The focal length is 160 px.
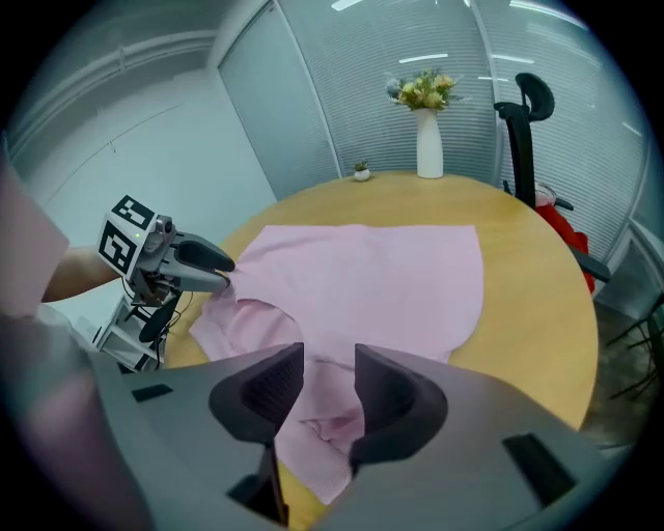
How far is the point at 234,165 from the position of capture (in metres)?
1.413

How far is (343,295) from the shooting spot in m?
0.188

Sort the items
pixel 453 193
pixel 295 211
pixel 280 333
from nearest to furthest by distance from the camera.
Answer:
1. pixel 280 333
2. pixel 453 193
3. pixel 295 211

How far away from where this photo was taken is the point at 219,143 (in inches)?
47.61

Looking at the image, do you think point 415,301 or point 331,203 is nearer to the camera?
point 415,301

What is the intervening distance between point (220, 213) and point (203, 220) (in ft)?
0.661

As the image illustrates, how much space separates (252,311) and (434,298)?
0.229 meters

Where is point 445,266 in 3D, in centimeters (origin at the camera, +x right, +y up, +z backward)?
(14.7, 0.3, -17.0)

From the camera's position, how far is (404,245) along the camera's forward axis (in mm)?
212

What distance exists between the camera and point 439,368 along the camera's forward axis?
5.8cm

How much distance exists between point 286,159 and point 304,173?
0.247 metres

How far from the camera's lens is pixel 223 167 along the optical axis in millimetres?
1346

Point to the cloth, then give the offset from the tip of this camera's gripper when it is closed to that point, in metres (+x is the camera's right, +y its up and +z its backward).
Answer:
(363, 275), offset (0.053, 0.044, -0.092)

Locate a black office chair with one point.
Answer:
(523, 126)

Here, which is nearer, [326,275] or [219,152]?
[326,275]

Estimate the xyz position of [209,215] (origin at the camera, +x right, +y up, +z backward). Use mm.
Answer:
(-1312, 590, -1430)

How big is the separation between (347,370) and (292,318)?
0.294ft

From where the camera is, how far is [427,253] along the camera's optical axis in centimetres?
19.0

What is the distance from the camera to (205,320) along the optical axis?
22.2 centimetres
